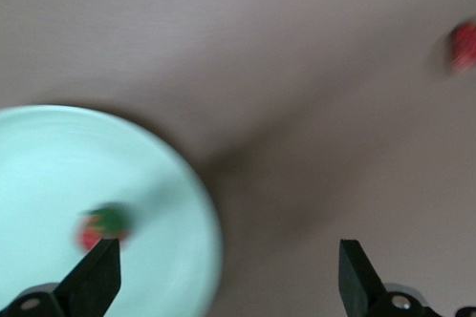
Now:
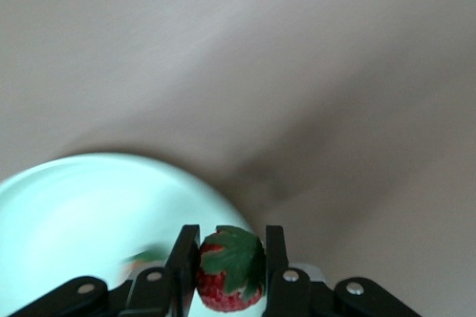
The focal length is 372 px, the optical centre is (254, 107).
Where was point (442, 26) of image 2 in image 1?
[399, 25]
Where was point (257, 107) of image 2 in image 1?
[229, 79]
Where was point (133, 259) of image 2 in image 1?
[91, 213]
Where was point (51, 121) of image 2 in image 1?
[24, 71]
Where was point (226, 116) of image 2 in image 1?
[199, 85]
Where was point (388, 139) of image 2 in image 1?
[344, 122]
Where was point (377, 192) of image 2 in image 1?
[329, 169]
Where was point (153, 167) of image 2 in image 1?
[125, 124]
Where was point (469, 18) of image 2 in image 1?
[423, 22]
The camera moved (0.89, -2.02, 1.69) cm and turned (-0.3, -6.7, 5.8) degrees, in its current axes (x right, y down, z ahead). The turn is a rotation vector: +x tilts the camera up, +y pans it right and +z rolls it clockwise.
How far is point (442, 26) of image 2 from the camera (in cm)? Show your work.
Match in image 1: (399, 25)
Lens distortion: small
Without the rotation = (399, 25) rotated by (0.3, 6.7, -5.8) degrees = (442, 1)
Shift in y = 1 − 26 = -25 px
Pixels from centre = 1 − 107 = -106 px
Depth = (focal length × move down − pixels from centre × move ahead) / shift = (372 × (-2.02) − (-106) × 1.69) / (-25) = (-751.44 − (-179.14)) / (-25) = -572.3 / (-25) = 22.9 cm
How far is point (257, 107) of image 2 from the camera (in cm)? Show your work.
Match in image 1: (229, 79)
Lens distortion: small
Without the rotation = (229, 79) rotated by (0.3, 6.7, -5.8) degrees = (270, 78)
Shift in y = 78 − 107 = -29 px
Pixels from centre = 78 − 107 = -29 px
Depth = (focal length × move down − pixels from centre × move ahead) / shift = (372 × (-2.02) − (-29) × 1.69) / (-29) = (-751.44 − (-49.01)) / (-29) = -702.43 / (-29) = 24.2 cm
